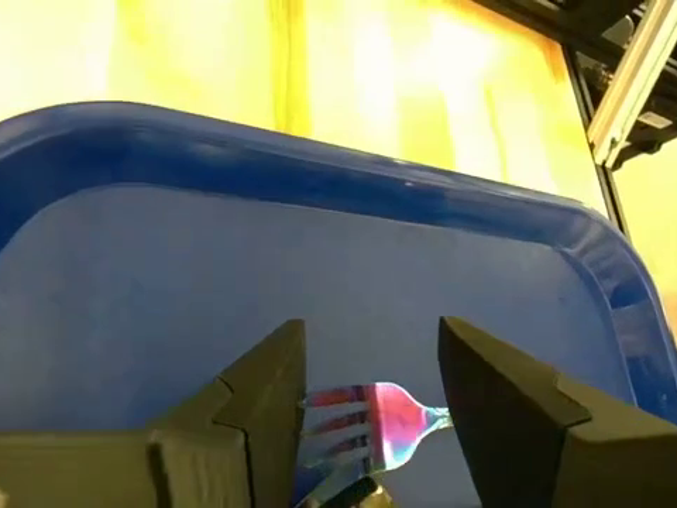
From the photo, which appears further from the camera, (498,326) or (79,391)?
(498,326)

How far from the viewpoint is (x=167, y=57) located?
19.1 cm

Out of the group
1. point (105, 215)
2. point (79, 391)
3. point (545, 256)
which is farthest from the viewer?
point (545, 256)

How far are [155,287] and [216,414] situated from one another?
107 mm

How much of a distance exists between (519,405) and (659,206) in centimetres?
241.0

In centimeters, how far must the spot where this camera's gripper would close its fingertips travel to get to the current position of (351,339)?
7.9

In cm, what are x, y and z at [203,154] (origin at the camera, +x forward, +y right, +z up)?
(16.5, -4.9, 3.6)

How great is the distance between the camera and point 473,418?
0.282ft

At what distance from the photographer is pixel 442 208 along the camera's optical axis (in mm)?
220

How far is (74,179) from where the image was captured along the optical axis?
0.496ft

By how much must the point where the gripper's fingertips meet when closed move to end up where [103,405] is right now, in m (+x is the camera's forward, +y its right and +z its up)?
(0.029, -0.081, -0.027)

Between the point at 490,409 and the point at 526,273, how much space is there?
186 millimetres

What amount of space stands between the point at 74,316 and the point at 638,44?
1.201 feet

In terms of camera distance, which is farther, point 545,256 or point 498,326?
point 545,256

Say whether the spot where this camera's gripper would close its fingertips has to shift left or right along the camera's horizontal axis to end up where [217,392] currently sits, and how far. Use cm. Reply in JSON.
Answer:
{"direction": "left", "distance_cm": 2.6}

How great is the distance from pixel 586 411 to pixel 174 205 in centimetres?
14.9

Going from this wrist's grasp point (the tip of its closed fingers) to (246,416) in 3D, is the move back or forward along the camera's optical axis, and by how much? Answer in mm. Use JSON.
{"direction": "back", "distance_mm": 49}

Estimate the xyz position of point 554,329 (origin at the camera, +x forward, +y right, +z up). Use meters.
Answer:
(0.244, 0.115, -0.040)

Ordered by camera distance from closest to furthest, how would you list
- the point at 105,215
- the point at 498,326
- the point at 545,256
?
the point at 105,215
the point at 498,326
the point at 545,256

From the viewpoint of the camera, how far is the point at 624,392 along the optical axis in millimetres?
254

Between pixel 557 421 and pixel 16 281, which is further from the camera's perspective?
pixel 16 281

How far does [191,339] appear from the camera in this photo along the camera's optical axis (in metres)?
0.157

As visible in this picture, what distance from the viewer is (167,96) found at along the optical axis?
0.185m

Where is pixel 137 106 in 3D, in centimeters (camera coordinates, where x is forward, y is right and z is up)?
(15.2, -6.7, 4.9)

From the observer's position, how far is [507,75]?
0.311 metres

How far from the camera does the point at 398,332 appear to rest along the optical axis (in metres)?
0.198

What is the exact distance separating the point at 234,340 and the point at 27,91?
0.379ft
